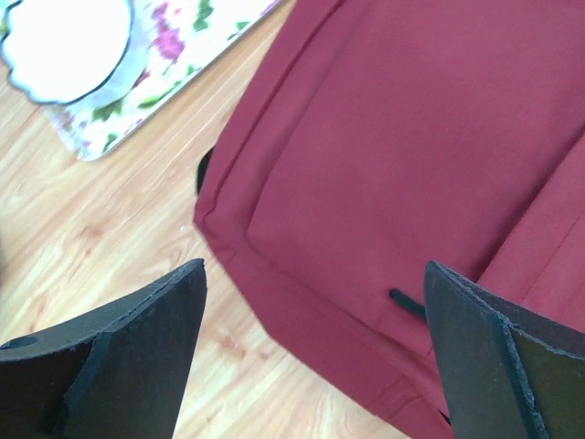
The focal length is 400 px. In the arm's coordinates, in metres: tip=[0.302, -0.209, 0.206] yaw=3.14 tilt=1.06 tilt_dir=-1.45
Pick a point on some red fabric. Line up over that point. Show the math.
Red fabric: pixel (460, 133)
Going straight down, the gripper lands at: (349, 275)
Gap right in the picture ≈ 0.069 m
Gap up in the picture ≈ 0.086 m
Picture right, in the arm's axes = (cos(yaw), sin(yaw)) = (cos(3.14), sin(3.14)) = (-1.000, 0.002)
Picture up, in the arm's axes = (-sin(yaw), cos(yaw)) = (-0.002, -1.000)
Move = gap right · picture right + gap up · picture up = 0.069 · (-1.000, 0.002) + 0.086 · (-0.002, -1.000) = (-0.069, -0.086) m
New position = tip + move = (0.302, -0.209) + (-0.069, -0.086) = (0.233, -0.295) m
Distance to move = √((-0.069)² + (-0.086)²) = 0.110 m
Already lined up (within 0.02 m)? 0.110 ≥ 0.02, so no
